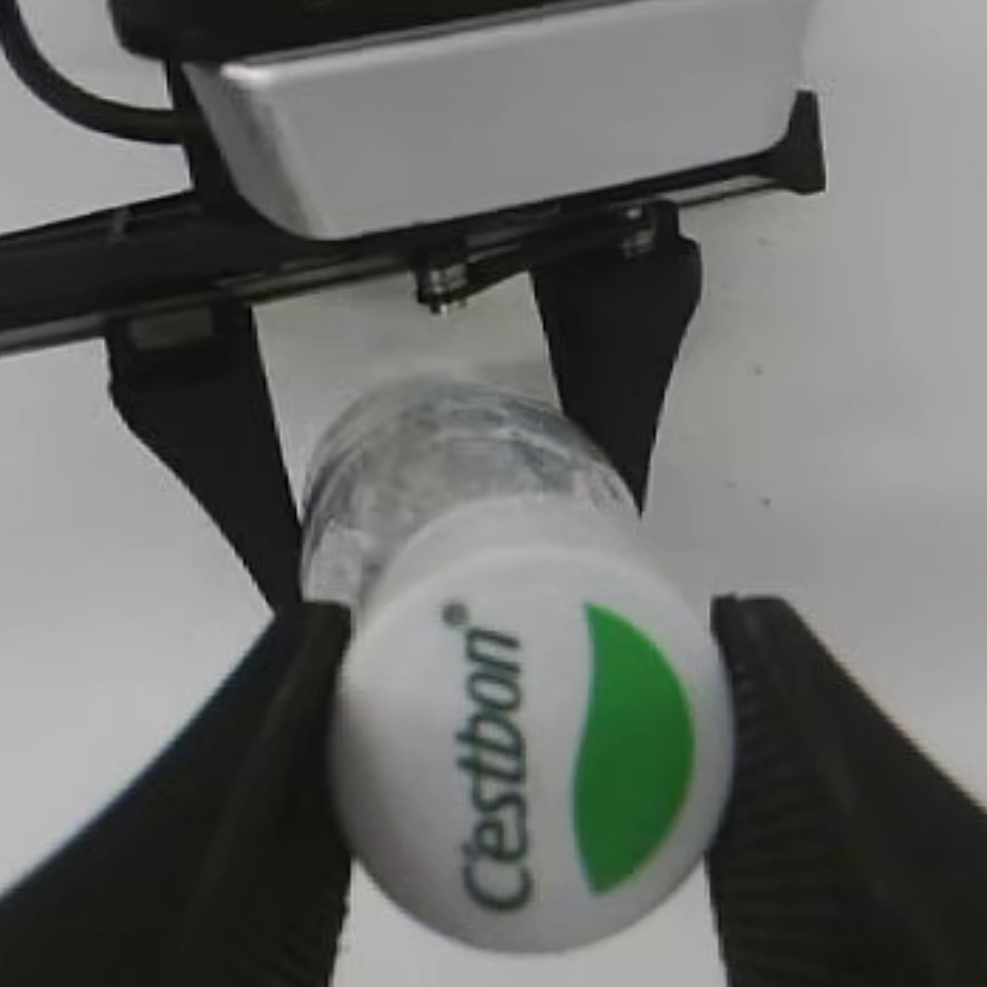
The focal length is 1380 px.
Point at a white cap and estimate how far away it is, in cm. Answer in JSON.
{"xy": [530, 764], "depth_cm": 9.5}
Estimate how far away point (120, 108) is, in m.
0.212
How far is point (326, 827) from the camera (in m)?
0.102
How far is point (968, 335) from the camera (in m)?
0.344
